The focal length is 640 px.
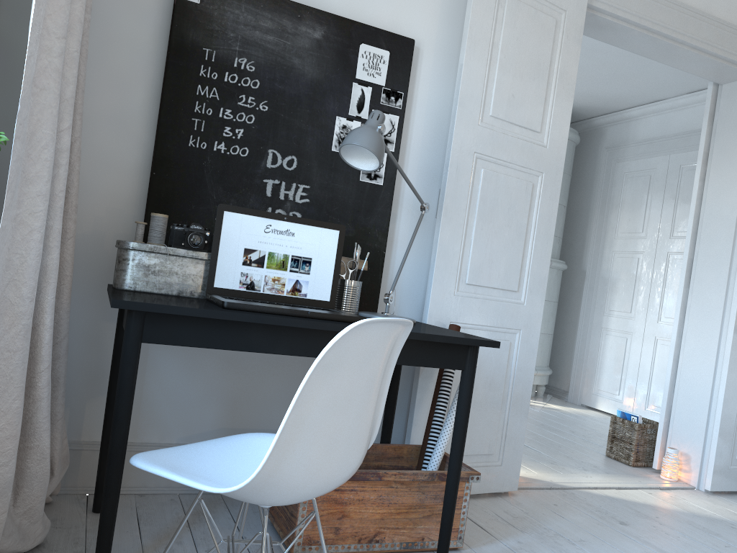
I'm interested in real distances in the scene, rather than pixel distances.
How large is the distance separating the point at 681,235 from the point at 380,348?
15.6ft

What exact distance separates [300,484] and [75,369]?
4.49ft

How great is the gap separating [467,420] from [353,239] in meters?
0.90

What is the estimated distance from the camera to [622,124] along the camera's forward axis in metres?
6.10

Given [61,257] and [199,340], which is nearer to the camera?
[199,340]

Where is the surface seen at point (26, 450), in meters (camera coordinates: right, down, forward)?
(-0.87, 0.41, 1.63)

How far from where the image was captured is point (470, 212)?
2.69 meters

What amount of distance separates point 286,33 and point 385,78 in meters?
0.43

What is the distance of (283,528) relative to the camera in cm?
209

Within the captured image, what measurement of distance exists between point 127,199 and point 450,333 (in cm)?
125

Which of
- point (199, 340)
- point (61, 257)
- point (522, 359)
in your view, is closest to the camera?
point (199, 340)

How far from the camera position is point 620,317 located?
576cm

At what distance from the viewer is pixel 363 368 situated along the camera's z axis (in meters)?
1.29

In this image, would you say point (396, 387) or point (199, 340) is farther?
point (396, 387)

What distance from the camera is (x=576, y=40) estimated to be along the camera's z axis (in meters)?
2.93

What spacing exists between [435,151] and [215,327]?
144 centimetres

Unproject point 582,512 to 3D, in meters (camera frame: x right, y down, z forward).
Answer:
(0.96, 1.00, 2.86)

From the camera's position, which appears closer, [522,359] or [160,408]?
[160,408]

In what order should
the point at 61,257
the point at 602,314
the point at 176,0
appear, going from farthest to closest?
1. the point at 602,314
2. the point at 176,0
3. the point at 61,257

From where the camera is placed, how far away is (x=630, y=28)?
3.16 meters

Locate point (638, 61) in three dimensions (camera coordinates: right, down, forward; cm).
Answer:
(203, -171, 480)

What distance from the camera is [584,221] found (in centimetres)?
642

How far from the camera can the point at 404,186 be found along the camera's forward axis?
2.73 meters
